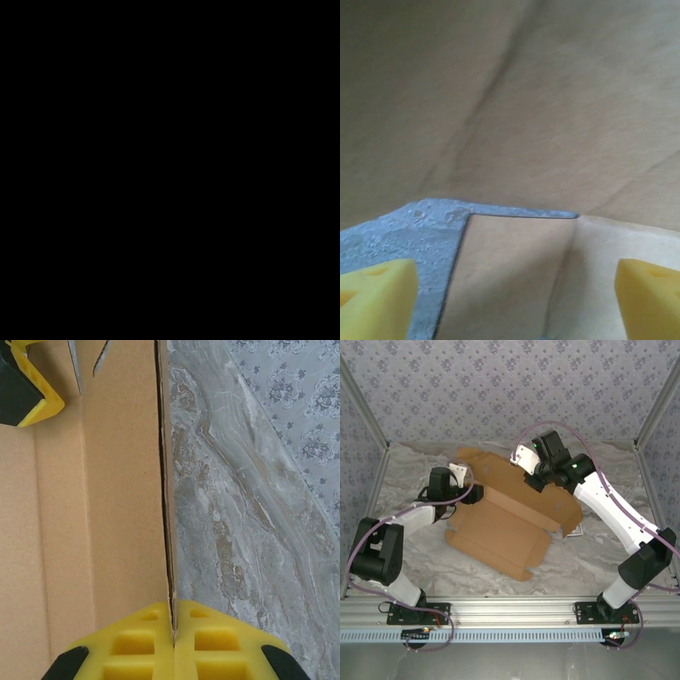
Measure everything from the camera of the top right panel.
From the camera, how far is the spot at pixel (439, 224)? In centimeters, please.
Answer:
Maybe 20.6 cm.
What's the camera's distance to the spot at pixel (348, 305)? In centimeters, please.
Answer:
I'd estimate 6.3 cm.
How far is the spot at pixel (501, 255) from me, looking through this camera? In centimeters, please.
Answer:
It's roughly 19.8 cm from the lens.
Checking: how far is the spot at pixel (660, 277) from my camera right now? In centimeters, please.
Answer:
Looks like 7.5 cm.
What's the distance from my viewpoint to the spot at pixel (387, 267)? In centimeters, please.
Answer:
Its depth is about 8.2 cm.
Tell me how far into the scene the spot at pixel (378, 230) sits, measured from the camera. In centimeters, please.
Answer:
I'd say 19.3 cm.
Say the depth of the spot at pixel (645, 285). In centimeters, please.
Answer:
The spot at pixel (645, 285) sits about 7.2 cm away.
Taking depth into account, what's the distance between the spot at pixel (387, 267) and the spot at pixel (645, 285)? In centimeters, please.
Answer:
I get 7.3 cm.
